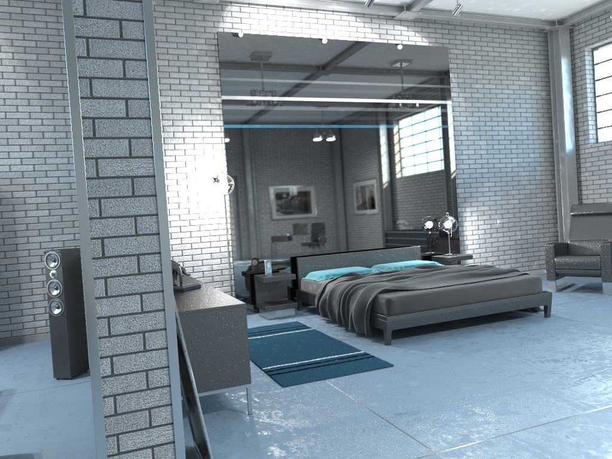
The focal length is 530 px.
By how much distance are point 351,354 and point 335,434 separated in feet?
5.19

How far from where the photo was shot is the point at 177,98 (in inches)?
253

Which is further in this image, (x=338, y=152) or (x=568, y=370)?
(x=338, y=152)

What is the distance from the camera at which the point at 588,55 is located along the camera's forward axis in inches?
325

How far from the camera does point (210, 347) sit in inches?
123

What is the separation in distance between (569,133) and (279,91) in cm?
479

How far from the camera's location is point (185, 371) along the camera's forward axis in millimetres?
2380

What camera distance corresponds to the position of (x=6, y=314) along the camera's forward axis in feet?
18.9

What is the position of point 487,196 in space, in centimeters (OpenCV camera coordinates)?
(280, -50, 817)

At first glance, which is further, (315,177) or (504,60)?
(504,60)

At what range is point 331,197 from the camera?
7022 millimetres

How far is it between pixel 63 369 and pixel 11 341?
1.98 m

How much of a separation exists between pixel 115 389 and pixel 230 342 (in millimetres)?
1276

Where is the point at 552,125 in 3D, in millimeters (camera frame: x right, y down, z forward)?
(3973, -1681, 8542)

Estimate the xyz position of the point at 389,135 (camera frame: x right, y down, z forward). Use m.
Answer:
(1.16, -1.31, 7.35)

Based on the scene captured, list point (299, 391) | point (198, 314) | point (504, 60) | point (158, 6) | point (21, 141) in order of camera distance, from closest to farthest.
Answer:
point (198, 314), point (299, 391), point (21, 141), point (158, 6), point (504, 60)

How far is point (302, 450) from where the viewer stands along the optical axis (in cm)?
269

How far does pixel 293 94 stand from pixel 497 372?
4402 millimetres

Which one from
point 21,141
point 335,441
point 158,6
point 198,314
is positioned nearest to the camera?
point 335,441

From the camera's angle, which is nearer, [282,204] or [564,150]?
[282,204]

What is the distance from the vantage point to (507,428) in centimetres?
280

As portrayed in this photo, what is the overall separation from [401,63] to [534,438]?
584 centimetres

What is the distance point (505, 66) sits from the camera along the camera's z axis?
829 centimetres
